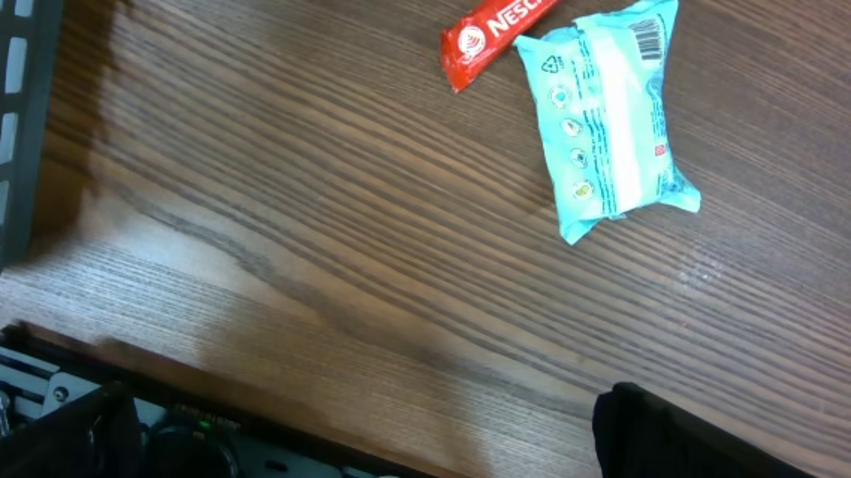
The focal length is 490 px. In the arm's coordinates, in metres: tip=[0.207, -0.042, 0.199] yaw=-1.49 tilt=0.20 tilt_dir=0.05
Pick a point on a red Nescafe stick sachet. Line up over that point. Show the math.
Red Nescafe stick sachet: at (515, 21)
Where the gripper would land: (371, 203)
Error right in the picture ≈ 0.078 m
Error up in the picture ≈ 0.105 m
Picture right, in the arm's axes = (cos(yaw), sin(yaw)) = (cos(-1.49), sin(-1.49)) = (0.081, -0.997)
Picture up, in the arm's axes = (-sin(yaw), cos(yaw)) = (0.997, 0.081)
Move = error right · picture right + error up · picture up = 0.078 · (0.081, -0.997) + 0.105 · (0.997, 0.081) = (0.111, -0.069) m
Target = tip + move = (0.207, -0.042) + (0.111, -0.069) = (0.318, -0.111) m
Distance to move = √(0.111² + (-0.069)²) = 0.131 m
Lined up before the move (within 0.02 m)? 0.131 ≥ 0.02, so no
